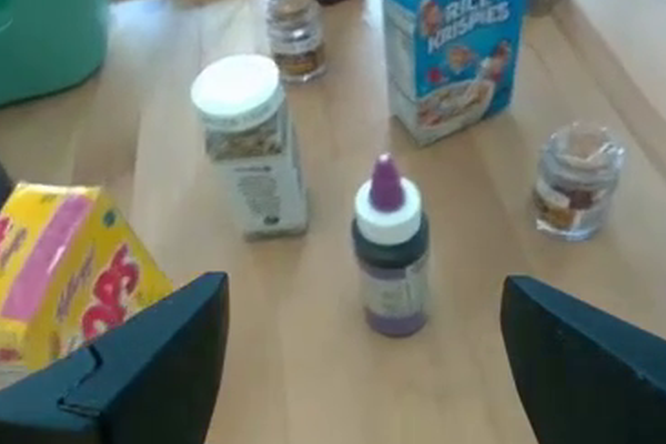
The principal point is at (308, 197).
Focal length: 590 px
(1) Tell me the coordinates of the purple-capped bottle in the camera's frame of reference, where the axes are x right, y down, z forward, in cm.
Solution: (3.6, 2.3, 25.4)
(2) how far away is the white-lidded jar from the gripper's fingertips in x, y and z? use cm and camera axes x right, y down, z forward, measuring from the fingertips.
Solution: (-4.1, -4.5, 19.2)
